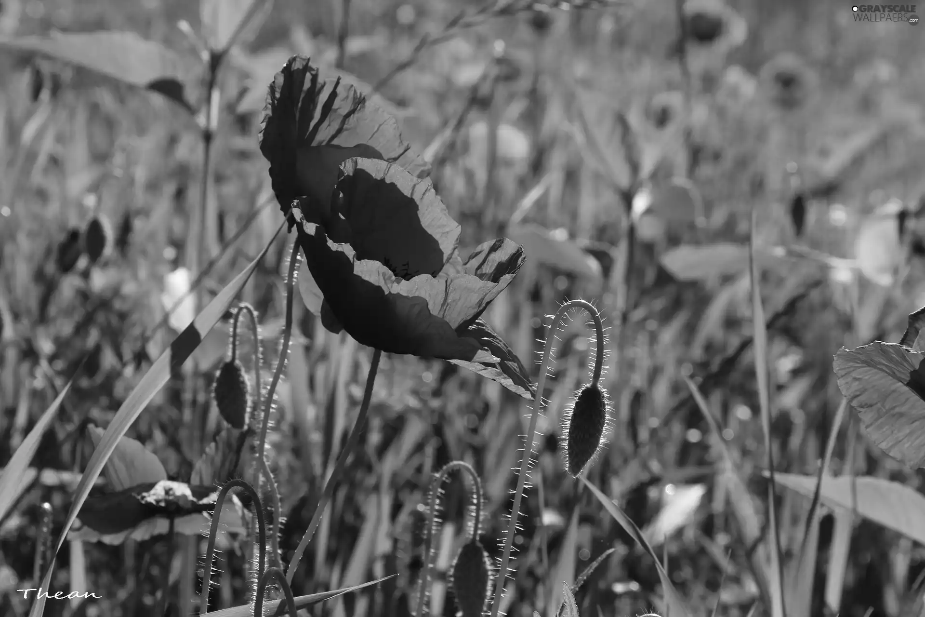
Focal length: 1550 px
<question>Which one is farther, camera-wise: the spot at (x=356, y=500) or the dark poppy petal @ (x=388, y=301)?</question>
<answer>spot at (x=356, y=500)</answer>
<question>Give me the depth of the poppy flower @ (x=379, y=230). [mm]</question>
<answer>324</answer>
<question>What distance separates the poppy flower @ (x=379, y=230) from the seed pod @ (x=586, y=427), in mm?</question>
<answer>63</answer>
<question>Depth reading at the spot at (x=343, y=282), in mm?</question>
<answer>310</answer>
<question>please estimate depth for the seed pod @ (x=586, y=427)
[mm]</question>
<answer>340</answer>
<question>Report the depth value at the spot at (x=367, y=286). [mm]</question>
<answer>307</answer>
